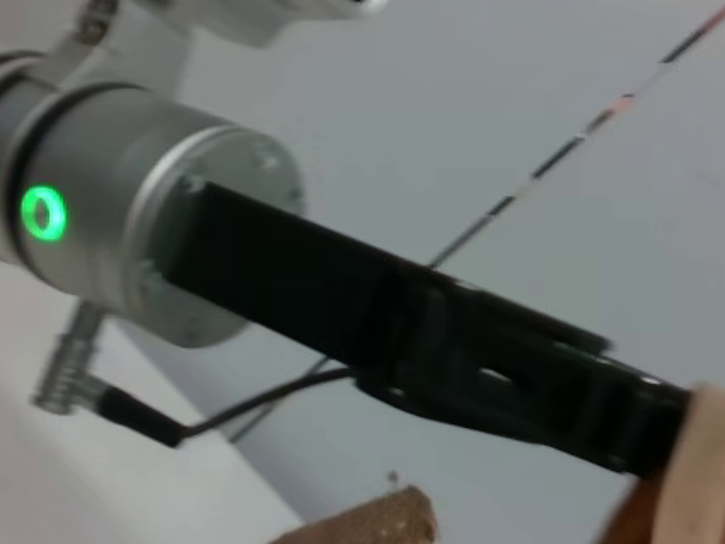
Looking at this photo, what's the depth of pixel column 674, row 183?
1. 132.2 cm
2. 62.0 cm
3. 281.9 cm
2
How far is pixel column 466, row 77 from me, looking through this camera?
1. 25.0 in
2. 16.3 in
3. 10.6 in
1
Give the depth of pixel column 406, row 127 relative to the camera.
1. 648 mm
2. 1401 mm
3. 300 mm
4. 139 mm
1
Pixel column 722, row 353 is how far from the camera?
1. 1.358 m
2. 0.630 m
2
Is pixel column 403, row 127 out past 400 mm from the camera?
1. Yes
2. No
1
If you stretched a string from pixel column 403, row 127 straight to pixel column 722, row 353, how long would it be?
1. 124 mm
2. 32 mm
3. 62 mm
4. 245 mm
4
